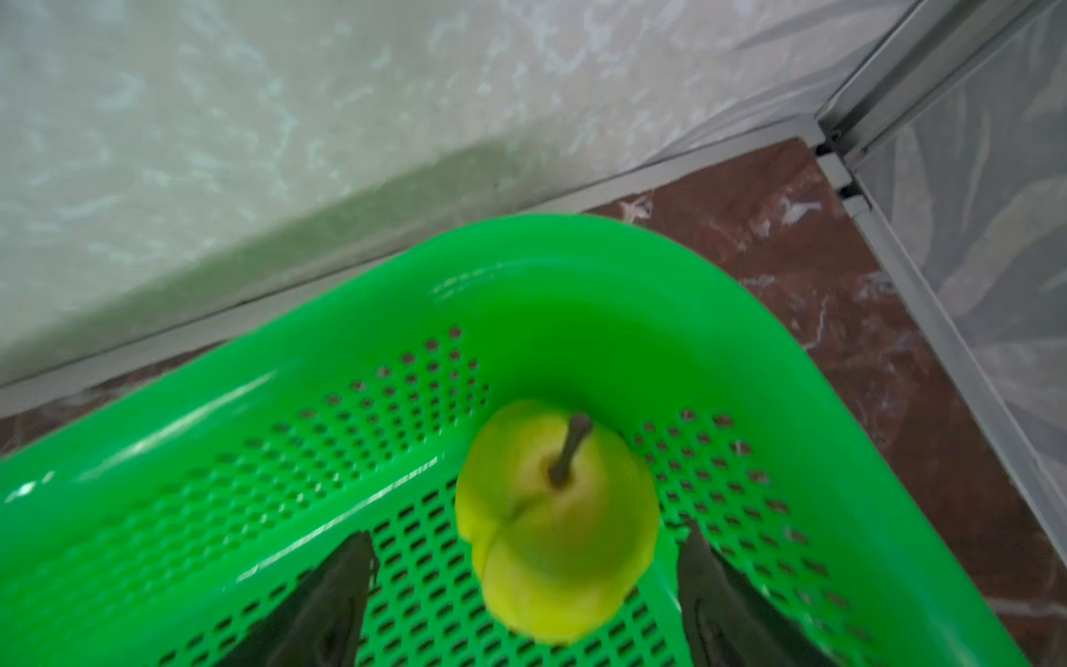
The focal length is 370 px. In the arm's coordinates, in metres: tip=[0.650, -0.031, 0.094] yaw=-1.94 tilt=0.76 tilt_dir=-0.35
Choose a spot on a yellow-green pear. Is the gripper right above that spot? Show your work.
Yellow-green pear: at (553, 519)
Spot straight below the gripper: (524, 536)
Gap right in the picture: about 0.009 m
Gap up in the picture: about 0.005 m
Picture right, in the arm's axes = (cos(yaw), sin(yaw)) = (cos(-1.94), sin(-1.94)) = (-0.361, -0.933)
Picture up, in the arm's axes = (-sin(yaw), cos(yaw)) = (0.933, -0.361)
Move = gap right * picture right + gap up * picture up = 0.009 * (-0.361, -0.933) + 0.005 * (0.933, -0.361) = (0.001, -0.010) m
New position = tip + move = (0.650, -0.031) + (0.001, -0.010) = (0.651, -0.041) m
Length of the move = sqrt(0.001^2 + (-0.010)^2) = 0.010 m
Lined up (within 0.02 m)? 0.010 < 0.02, so yes
